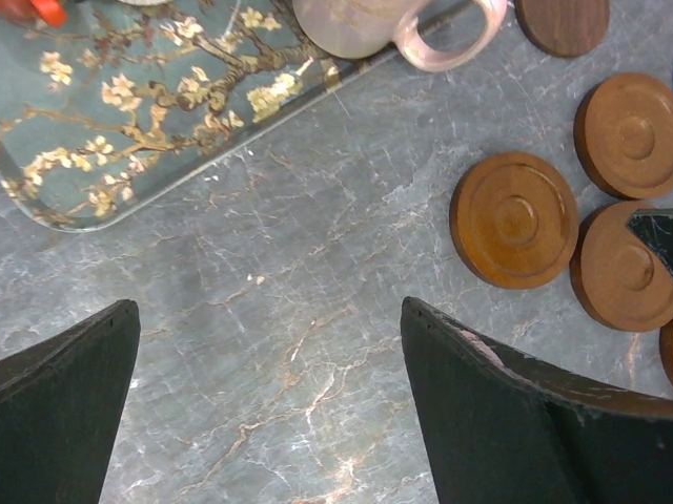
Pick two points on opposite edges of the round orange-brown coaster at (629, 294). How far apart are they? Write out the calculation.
Real size ≈ 10.6 cm
Edges: (598, 210), (642, 331)
Size in the image = sqrt((642 - 598)^2 + (331 - 210)^2) = 129 px
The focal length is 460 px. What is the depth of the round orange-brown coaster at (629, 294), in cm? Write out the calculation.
Depth = focal length * real size / size in the image = 460 * 10.6 / 129 = 37.8 cm
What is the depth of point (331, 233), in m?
0.336
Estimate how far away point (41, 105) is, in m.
0.298
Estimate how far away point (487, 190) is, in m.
0.352
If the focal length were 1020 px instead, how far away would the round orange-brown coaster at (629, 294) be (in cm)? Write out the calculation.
Depth = focal length * real size / size in the image = 1020 * 10.6 / 129 = 83.8 cm
